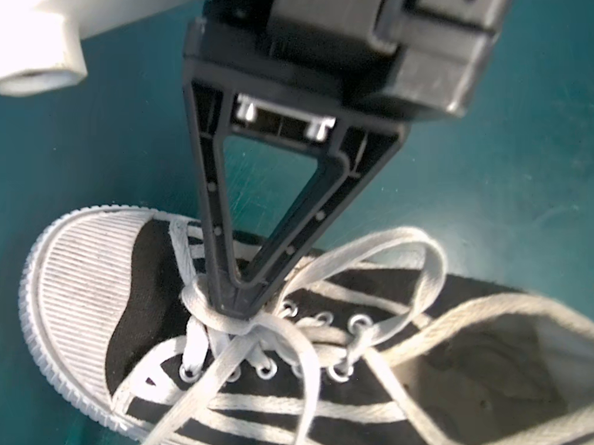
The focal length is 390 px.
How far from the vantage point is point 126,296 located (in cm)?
14.5

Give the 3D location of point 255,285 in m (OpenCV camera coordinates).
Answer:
(-0.016, 0.022, 0.140)

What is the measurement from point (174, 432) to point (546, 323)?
0.465ft

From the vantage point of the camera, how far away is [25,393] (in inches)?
5.95

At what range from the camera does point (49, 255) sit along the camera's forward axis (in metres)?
0.142

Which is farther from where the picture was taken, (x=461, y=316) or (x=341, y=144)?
(x=461, y=316)

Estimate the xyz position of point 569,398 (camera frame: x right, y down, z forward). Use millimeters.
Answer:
(99, 63, 169)

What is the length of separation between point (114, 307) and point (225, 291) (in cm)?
4.7

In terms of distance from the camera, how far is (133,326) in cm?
14.3

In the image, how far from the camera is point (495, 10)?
3.55 inches

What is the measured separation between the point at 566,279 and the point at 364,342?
17.4cm

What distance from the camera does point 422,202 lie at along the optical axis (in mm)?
252

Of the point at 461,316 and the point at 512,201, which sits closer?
the point at 461,316

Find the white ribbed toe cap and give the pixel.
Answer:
[82,294]

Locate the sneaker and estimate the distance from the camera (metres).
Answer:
(411, 427), 0.134 metres

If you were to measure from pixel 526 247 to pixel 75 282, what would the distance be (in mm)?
247

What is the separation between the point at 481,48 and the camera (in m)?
0.092

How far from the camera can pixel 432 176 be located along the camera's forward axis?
0.260m

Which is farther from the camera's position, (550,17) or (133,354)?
(550,17)

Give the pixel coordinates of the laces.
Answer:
(222, 327)
